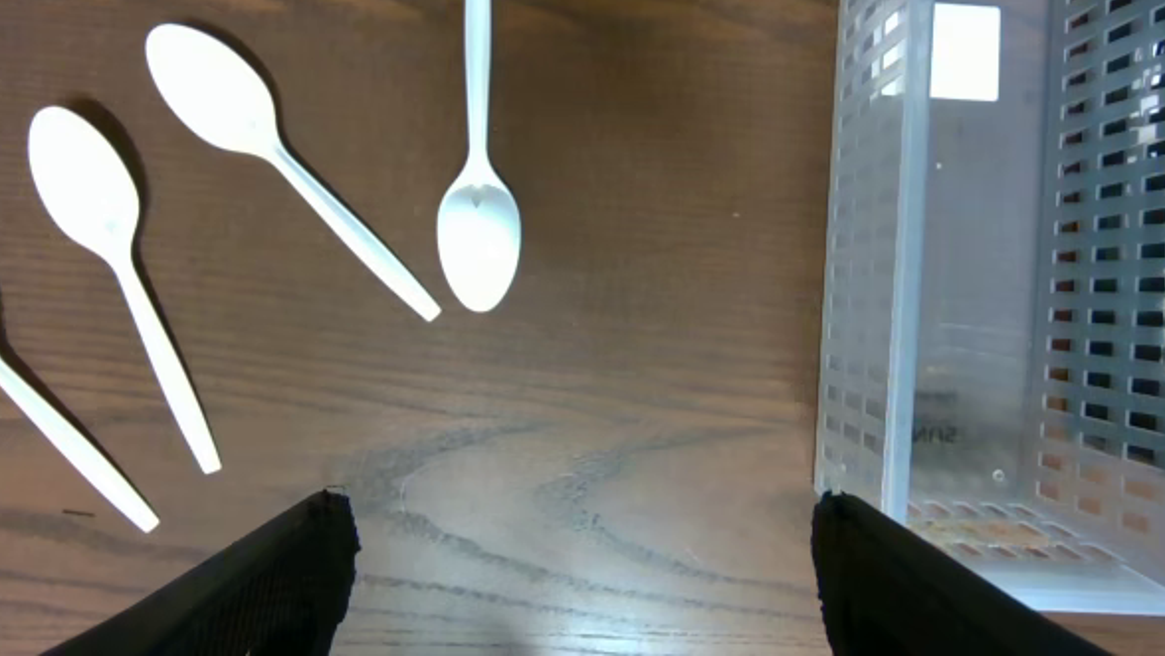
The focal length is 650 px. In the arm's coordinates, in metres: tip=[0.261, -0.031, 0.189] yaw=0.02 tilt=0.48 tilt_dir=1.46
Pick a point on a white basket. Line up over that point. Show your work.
White basket: at (1015, 357)
Spot straight below the gripper: (544, 383)
Gap right in the image ≈ 0.225 m
Gap up in the image ≈ 0.013 m
Image right, in the arm's axes = (cos(yaw), sin(yaw)) = (cos(0.02), sin(0.02)) = (1.000, 0.020)
Image up, in the arm's axes = (-sin(yaw), cos(yaw)) = (-0.020, 1.000)
Move = gap right * image right + gap up * image up = 0.225 * (1.000, 0.020) + 0.013 * (-0.020, 1.000) = (0.225, 0.018) m
New position = tip + move = (0.261, -0.031) + (0.225, 0.018) = (0.486, -0.013) m
Length of the move = sqrt(0.225^2 + 0.018^2) = 0.226 m
Lined up to begin with (within 0.02 m)? 0.226 >= 0.02, so no
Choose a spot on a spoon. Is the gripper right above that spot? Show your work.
Spoon: at (218, 98)
Spot straight below the gripper: (544, 383)
Gap right in the image ≈ -0.147 m
Gap up in the image ≈ 0.126 m
Image right, in the arm's axes = (cos(yaw), sin(yaw)) = (cos(0.02), sin(0.02)) = (1.000, 0.020)
Image up, in the arm's axes = (-sin(yaw), cos(yaw)) = (-0.020, 1.000)
Move = gap right * image right + gap up * image up = -0.147 * (1.000, 0.020) + 0.126 * (-0.020, 1.000) = (-0.150, 0.123) m
New position = tip + move = (0.261, -0.031) + (-0.150, 0.123) = (0.111, 0.092) m
Length of the move = sqrt((-0.150)^2 + 0.123^2) = 0.194 m
Lined up (within 0.02 m)? 0.194 >= 0.02, so no
